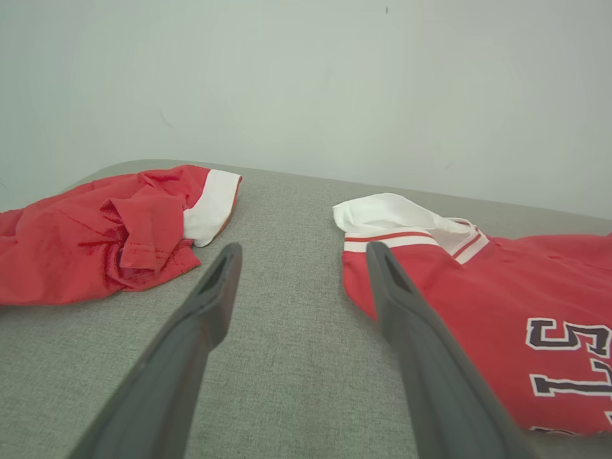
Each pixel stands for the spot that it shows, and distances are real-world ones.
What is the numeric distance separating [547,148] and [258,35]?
0.58 meters

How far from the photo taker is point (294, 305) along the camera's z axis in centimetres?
24.4

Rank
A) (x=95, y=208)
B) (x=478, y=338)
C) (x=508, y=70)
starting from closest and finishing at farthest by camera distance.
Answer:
(x=478, y=338) → (x=95, y=208) → (x=508, y=70)

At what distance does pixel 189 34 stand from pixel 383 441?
26.36 inches

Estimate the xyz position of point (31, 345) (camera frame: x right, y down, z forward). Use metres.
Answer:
(-0.190, 0.080, 0.203)

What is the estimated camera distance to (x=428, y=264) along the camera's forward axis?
23.9 centimetres

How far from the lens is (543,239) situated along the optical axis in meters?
0.32

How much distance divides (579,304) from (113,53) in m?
0.78

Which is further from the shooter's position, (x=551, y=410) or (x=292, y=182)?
(x=292, y=182)

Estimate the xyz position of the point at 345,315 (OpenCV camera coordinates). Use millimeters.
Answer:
(31, 67, 239)

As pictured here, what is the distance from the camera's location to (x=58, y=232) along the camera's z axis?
22.6 centimetres

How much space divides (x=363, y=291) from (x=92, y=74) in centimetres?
70.0

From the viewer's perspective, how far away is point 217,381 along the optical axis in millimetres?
194

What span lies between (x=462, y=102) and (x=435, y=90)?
0.185 feet

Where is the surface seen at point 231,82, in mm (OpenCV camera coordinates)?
(-141, -280, 601)

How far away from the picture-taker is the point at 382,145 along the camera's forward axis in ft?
2.07

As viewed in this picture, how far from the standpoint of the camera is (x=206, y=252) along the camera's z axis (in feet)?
0.94

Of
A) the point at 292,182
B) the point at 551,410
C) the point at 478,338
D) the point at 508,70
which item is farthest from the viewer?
the point at 508,70

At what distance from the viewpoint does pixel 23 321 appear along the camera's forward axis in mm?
217

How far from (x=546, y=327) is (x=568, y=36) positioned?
57.3 centimetres

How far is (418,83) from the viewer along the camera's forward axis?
0.57m

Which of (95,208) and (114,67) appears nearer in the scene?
(95,208)

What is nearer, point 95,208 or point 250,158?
point 95,208
